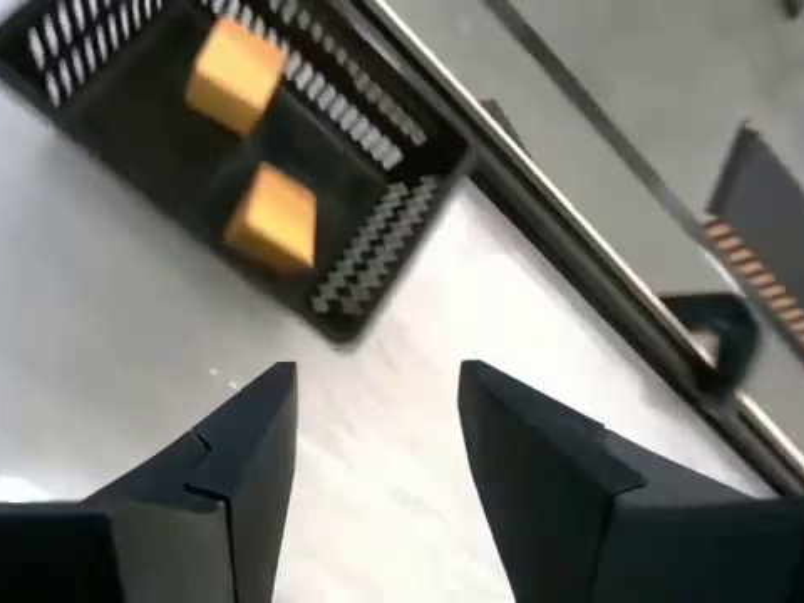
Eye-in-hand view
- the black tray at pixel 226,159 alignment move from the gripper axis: left 6.1cm; up 2.7cm
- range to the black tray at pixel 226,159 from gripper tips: 16.5cm
